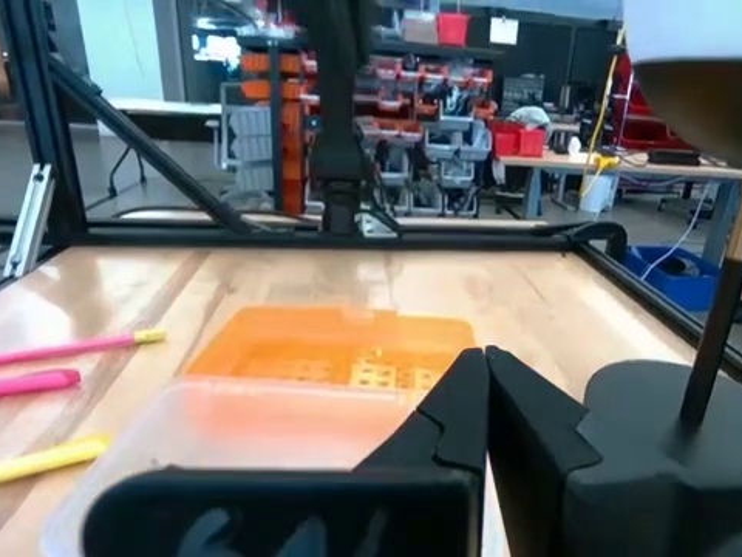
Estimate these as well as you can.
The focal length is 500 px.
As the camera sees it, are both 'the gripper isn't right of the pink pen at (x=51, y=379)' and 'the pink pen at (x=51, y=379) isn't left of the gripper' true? no
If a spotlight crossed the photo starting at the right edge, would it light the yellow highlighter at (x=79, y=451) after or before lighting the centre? after
